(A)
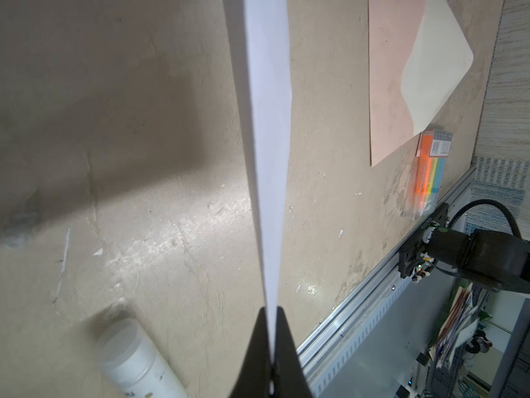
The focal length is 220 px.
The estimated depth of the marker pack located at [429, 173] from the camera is 351 millimetres.
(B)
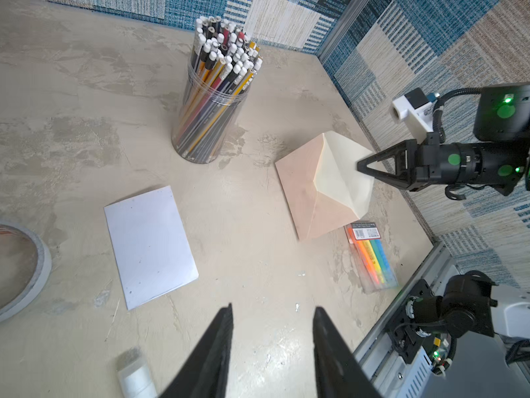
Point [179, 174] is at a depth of 363 millimetres.
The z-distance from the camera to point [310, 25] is 700 millimetres.
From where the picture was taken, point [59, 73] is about 339 millimetres away.
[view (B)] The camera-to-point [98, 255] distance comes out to 276 millimetres.
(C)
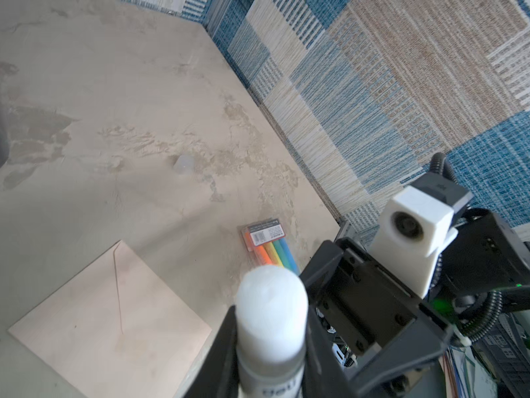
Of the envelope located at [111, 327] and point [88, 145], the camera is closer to the envelope located at [111, 327].
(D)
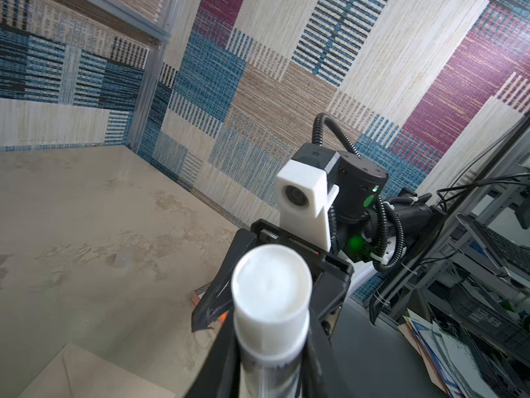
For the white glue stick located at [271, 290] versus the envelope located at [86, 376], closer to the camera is the white glue stick.
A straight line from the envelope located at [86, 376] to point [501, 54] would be 962 millimetres long.
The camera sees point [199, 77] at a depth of 729 millimetres.
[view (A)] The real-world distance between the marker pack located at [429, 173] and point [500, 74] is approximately 377 millimetres.
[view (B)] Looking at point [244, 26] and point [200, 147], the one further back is point [244, 26].
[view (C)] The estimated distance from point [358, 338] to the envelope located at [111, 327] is 252 millimetres.
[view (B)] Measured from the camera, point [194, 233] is 338 millimetres away.
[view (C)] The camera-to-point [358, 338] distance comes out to 186 millimetres.
